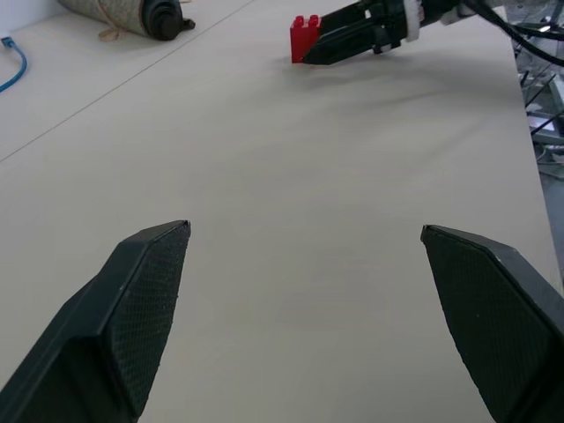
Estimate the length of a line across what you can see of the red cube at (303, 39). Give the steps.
True size ≈ 3.0 cm
Edge pixels: (290, 39), (317, 39)
Size in pixels = 317 - 290 = 27 px
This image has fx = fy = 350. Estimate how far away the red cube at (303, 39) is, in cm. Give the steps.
Depth = focal length × true size / size in pixels = 350 × 3.0 / 27 = 38.9 cm
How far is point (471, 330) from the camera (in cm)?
7.6
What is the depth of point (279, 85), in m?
0.350
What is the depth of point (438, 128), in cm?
26.7
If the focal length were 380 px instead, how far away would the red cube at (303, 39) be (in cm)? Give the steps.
Depth = focal length × true size / size in pixels = 380 × 3.0 / 27 = 42.2 cm
